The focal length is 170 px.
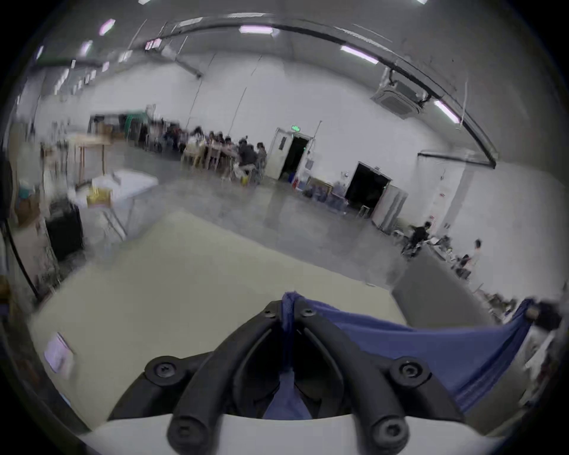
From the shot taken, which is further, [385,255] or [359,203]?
[359,203]

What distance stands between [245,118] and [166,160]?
3639 millimetres

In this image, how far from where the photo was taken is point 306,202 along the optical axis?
5.41 meters

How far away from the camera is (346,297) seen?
1048 millimetres

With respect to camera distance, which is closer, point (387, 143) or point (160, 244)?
point (160, 244)

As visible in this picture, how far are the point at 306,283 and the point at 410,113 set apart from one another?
13.601 ft

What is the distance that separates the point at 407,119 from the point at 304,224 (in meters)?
6.69

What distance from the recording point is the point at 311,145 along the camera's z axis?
6.11m

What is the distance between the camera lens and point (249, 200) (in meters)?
3.64

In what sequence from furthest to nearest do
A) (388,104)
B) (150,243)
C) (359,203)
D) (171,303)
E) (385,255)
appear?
(359,203), (385,255), (388,104), (150,243), (171,303)

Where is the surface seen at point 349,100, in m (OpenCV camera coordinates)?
(2.578, -5.072, 5.136)

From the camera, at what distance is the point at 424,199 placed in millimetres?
5965

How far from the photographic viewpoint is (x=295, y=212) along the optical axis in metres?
4.09

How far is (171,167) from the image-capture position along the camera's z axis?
12.456ft

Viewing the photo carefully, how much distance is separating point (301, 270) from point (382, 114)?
7.39 m

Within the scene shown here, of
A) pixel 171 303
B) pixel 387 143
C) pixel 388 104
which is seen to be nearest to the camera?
pixel 171 303

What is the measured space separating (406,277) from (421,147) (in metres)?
7.55

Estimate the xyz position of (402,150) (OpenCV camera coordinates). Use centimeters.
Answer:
(494.4, -327.0, 548.5)

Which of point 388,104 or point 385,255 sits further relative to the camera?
point 385,255

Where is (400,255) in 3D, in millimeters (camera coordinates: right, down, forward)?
(3373, 808, 4118)

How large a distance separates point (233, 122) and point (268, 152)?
2.08m

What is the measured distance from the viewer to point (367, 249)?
365.6 centimetres

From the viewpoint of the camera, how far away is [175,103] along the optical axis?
5.77 m
